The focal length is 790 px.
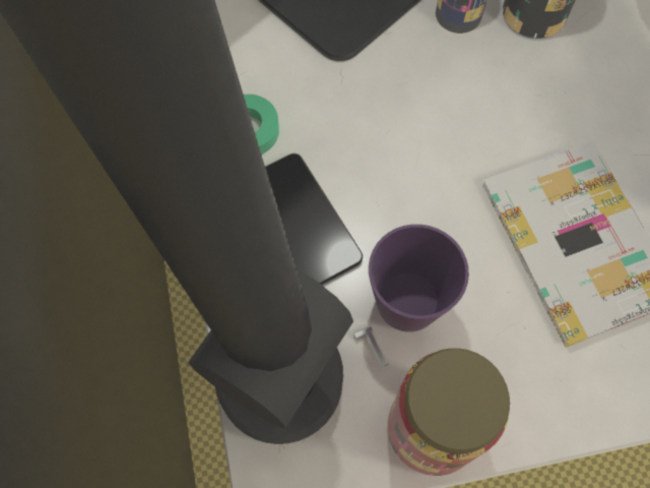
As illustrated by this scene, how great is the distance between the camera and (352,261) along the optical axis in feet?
2.59

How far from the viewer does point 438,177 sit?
0.83 meters

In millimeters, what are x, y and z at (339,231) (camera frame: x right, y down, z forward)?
(15, -13, 802)

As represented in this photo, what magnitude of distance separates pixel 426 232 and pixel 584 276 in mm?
181

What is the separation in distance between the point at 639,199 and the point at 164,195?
63.2cm

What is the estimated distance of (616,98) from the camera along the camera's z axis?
87.2 cm

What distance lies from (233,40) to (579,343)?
498mm

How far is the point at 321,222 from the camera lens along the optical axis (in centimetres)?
80.5

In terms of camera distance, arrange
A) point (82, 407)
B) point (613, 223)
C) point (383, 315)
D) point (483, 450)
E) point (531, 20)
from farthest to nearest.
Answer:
point (531, 20) → point (613, 223) → point (383, 315) → point (82, 407) → point (483, 450)

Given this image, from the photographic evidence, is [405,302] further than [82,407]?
Yes

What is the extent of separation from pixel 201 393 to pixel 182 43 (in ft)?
3.78

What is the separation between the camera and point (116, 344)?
0.88 metres

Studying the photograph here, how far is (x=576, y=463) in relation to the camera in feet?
4.33

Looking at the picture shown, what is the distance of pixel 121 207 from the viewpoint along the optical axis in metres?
1.09

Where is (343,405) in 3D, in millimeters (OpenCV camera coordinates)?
(18, 152, 744)

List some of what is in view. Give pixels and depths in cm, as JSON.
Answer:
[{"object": "jar", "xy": [448, 411], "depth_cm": 59.9}, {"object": "phone", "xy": [311, 222], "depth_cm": 80.5}, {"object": "cup", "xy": [416, 276], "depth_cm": 78.9}, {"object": "hex key", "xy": [373, 344], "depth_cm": 75.9}]

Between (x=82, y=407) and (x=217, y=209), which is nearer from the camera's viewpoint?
(x=217, y=209)

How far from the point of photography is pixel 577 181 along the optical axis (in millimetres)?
821
